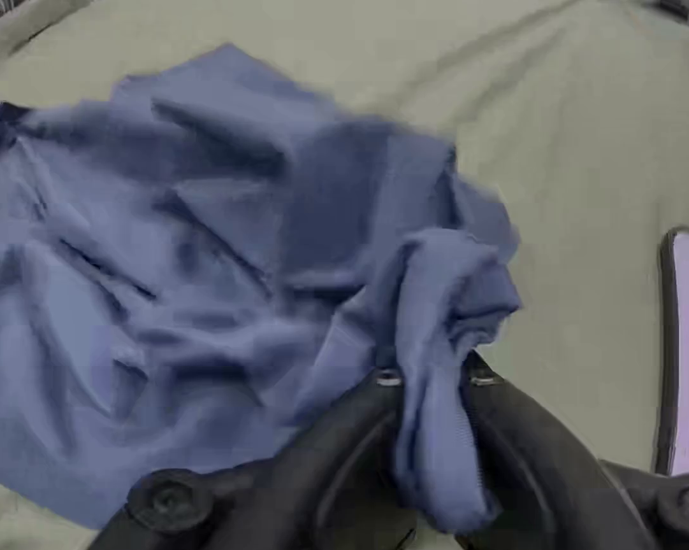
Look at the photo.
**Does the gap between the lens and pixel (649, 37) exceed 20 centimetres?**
yes

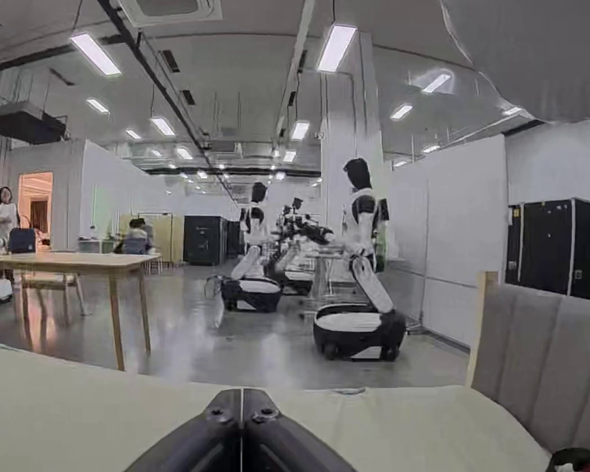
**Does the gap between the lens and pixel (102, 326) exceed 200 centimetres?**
yes

